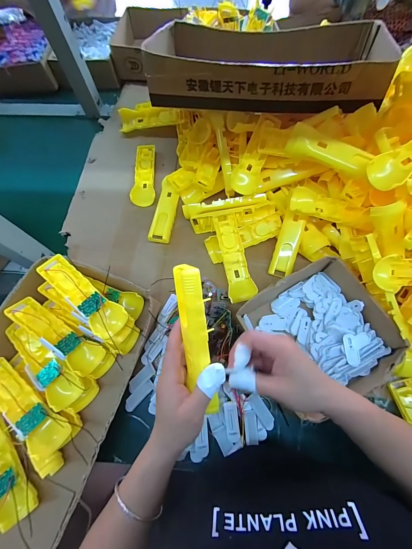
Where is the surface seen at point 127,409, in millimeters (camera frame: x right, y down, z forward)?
(-127, 219, 401)

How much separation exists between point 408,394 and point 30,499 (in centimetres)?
58.5

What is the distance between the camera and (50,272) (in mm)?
394

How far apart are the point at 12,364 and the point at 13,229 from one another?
0.219m

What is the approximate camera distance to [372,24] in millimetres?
462

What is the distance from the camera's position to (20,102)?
701 millimetres

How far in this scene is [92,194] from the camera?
560 millimetres

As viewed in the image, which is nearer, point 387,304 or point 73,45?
point 387,304

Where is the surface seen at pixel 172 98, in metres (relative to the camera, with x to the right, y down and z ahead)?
(-0.062, -0.325, 0.455)

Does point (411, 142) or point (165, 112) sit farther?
point (165, 112)

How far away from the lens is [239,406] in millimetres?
378

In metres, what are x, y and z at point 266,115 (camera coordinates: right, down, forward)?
(0.113, -0.298, 0.462)

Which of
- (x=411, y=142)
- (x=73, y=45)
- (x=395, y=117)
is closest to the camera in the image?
(x=411, y=142)

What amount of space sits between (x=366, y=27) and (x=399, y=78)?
19.2cm

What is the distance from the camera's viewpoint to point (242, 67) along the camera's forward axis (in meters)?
0.394

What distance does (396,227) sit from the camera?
372 millimetres

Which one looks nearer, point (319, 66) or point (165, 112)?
point (319, 66)

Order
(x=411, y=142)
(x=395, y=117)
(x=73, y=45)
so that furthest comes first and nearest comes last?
(x=73, y=45)
(x=395, y=117)
(x=411, y=142)

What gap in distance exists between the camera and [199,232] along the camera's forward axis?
514 millimetres

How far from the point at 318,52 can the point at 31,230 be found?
3.450ft

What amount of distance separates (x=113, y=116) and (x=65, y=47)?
0.149 m

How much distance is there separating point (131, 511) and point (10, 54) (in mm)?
961

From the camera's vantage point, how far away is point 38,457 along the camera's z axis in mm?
337
